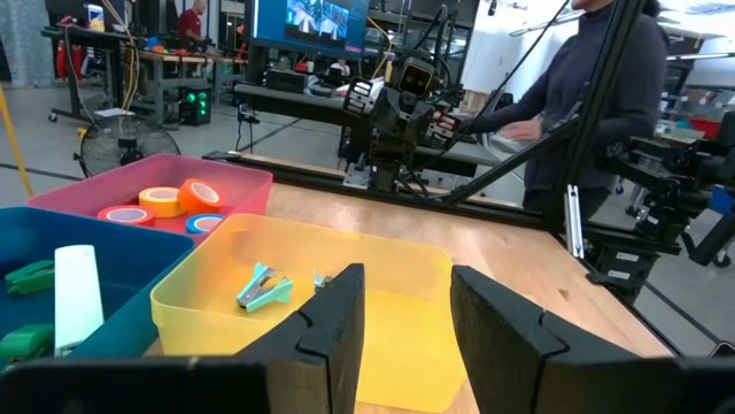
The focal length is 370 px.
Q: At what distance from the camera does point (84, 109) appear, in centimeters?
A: approx. 370.7 cm
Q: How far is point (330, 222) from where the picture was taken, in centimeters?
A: approx. 62.0 cm
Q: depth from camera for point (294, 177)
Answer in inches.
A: approx. 30.3 in
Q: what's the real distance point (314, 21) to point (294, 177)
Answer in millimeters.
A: approx. 666 mm
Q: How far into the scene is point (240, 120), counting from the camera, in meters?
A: approx. 1.127 m
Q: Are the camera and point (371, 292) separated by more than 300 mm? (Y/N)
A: Y
